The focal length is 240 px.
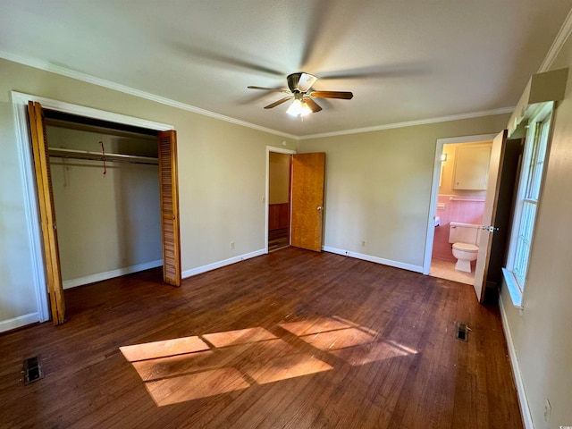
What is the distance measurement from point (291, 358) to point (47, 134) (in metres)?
3.71

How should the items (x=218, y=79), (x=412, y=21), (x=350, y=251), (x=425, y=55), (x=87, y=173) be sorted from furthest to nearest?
(x=350, y=251)
(x=87, y=173)
(x=218, y=79)
(x=425, y=55)
(x=412, y=21)

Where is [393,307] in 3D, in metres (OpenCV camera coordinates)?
(1.25, 1.08, 2.76)

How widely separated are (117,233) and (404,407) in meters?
3.91

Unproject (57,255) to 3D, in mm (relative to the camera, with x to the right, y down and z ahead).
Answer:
(-2150, 383, 2240)

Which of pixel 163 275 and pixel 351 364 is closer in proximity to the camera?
pixel 351 364

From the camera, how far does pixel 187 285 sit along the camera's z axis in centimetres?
324

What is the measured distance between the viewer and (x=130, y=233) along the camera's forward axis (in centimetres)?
364

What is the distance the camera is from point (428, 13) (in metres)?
1.41

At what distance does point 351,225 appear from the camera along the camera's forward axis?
4551 millimetres

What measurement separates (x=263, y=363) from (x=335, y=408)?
0.62 meters

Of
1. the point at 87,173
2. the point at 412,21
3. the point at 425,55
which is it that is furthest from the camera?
the point at 87,173

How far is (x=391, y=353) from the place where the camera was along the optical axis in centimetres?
202

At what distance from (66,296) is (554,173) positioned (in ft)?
15.5

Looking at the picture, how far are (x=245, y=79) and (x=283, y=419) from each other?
2.77 m

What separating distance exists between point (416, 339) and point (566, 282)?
4.42 feet

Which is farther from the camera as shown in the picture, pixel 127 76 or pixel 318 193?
pixel 318 193

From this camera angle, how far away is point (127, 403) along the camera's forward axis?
152 centimetres

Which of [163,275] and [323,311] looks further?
[163,275]

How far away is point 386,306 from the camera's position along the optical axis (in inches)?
110

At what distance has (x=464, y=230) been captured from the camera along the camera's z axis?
4.23 meters

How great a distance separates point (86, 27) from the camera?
1636 millimetres

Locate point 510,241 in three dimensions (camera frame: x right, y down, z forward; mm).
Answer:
(2606, 316, 2758)
